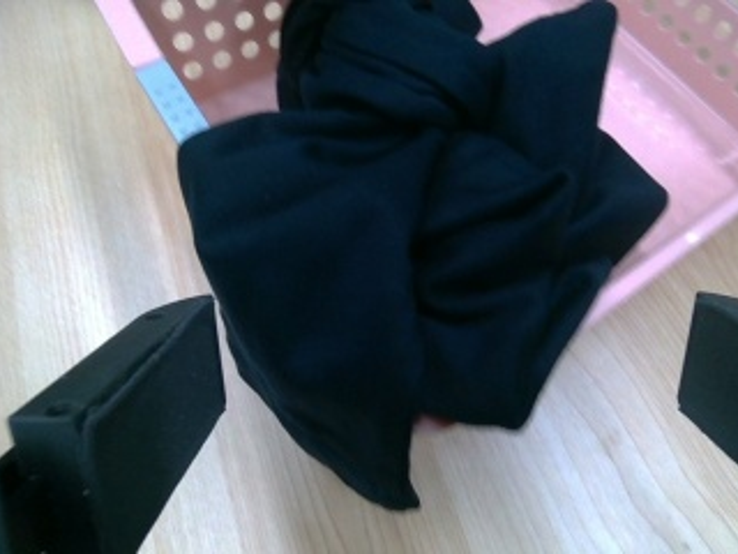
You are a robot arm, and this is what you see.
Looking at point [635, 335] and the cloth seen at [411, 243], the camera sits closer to the cloth seen at [411, 243].
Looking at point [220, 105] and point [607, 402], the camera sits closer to point [607, 402].
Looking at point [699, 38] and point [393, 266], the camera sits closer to point [393, 266].
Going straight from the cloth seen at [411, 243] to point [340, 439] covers 56 mm.
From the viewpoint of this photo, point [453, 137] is 147 mm away.
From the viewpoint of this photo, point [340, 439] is 136 mm away.
